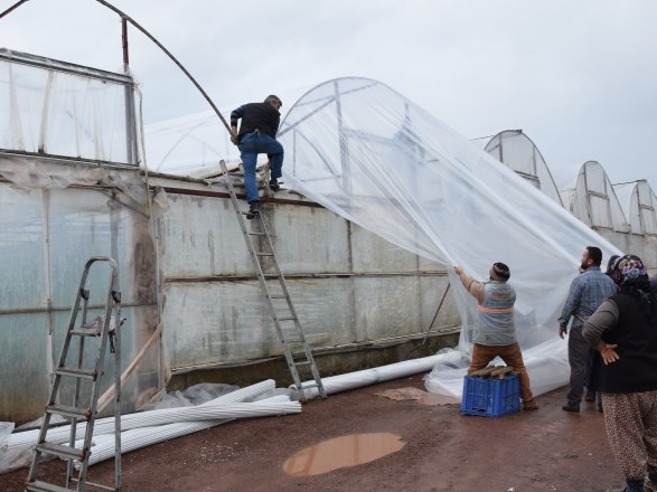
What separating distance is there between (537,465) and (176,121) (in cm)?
943

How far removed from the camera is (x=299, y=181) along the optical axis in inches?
349

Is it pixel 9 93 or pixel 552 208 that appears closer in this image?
pixel 9 93

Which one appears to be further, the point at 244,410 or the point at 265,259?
the point at 265,259

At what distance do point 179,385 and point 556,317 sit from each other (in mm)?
4468

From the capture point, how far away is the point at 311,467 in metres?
5.40

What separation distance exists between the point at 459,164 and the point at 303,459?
4329mm

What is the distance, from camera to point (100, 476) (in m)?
5.21

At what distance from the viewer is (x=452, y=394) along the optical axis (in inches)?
317

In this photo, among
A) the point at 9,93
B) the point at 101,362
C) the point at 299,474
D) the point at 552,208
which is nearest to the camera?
the point at 101,362

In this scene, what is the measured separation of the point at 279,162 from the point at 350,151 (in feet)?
3.15

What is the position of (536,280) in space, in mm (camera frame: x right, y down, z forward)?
(2441, 401, 7727)

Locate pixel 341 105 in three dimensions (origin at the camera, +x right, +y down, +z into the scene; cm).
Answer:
(18, -192, 895)

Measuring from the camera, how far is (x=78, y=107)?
685 centimetres

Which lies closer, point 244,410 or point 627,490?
point 627,490

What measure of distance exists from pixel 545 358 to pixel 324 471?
3.83m

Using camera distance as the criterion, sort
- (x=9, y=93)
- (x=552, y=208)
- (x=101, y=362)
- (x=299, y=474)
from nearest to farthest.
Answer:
(x=101, y=362) → (x=299, y=474) → (x=9, y=93) → (x=552, y=208)

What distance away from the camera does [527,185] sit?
8369 millimetres

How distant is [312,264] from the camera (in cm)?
926

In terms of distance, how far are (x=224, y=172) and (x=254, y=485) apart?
4228mm

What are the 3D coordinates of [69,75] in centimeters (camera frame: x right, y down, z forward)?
(-272, -179, 681)

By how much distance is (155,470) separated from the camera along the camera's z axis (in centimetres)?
542

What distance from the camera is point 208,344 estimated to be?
7.78m
